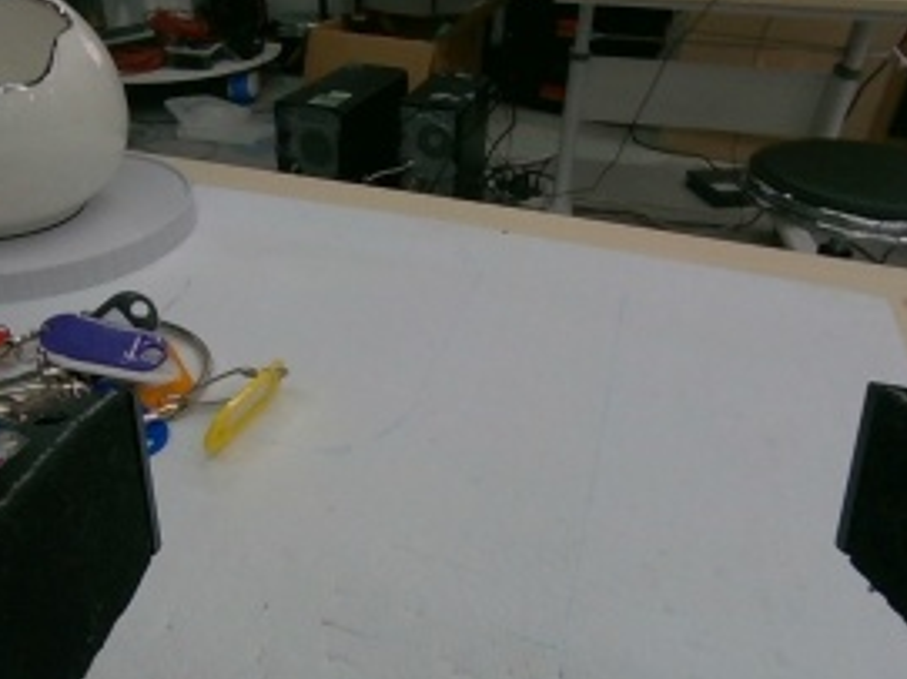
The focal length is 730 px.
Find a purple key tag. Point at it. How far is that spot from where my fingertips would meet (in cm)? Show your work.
Where the fingertips would meet: pixel (475, 426), depth: about 11.2 cm
Purple key tag: pixel (92, 346), depth: about 27.5 cm
Ahead = object depth - fingertip depth = 27.5 - 11.2 = 16.3 cm
Right of the fingertips: about -13.2 cm
Down from the fingertips: about -2.1 cm
Straight-line distance = sqrt(ahead^2 + right^2 + down^2) = sqrt(16.3^2 + (-13.2)^2 + (-2.1)^2) = 21.1 cm
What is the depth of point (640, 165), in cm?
226.8
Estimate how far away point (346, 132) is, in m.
1.58
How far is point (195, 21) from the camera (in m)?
2.74
